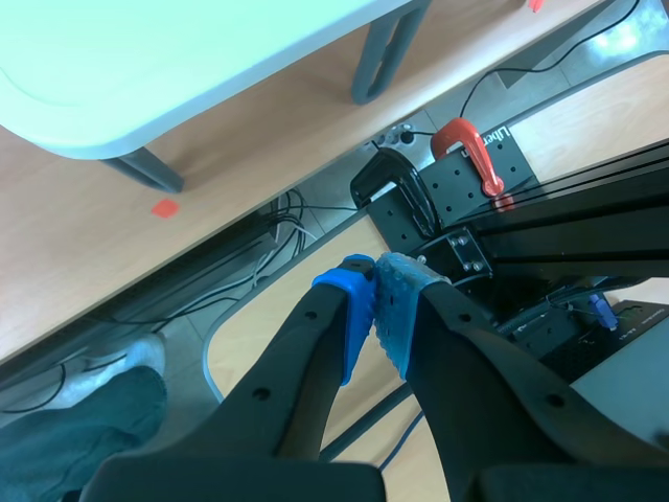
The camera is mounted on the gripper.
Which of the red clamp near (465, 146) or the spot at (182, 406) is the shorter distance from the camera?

red clamp near (465, 146)

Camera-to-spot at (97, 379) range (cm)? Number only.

100.8

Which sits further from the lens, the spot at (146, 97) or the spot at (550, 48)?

spot at (550, 48)

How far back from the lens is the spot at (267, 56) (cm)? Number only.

24.1

